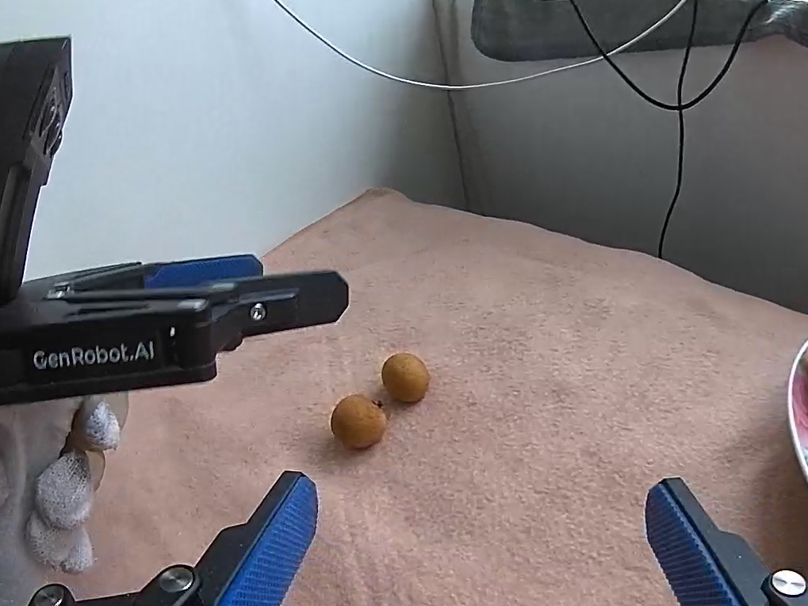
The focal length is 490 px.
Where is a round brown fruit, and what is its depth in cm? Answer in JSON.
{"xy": [357, 420], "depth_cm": 23.5}
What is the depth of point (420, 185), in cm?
52.7
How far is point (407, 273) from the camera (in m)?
0.353
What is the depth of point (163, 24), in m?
0.233
